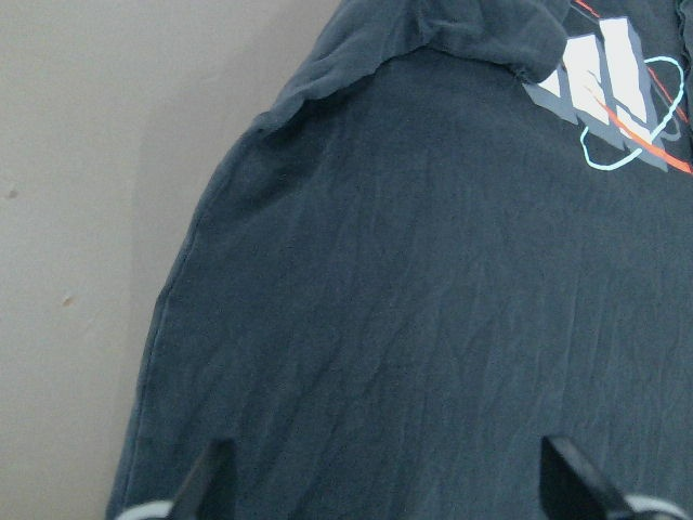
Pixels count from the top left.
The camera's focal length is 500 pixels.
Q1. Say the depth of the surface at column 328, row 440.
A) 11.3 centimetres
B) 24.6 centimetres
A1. B

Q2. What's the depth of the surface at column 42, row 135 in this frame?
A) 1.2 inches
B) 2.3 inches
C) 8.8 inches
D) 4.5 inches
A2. C

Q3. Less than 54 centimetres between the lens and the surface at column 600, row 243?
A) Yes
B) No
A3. A

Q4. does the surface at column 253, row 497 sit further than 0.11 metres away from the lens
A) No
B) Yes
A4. B

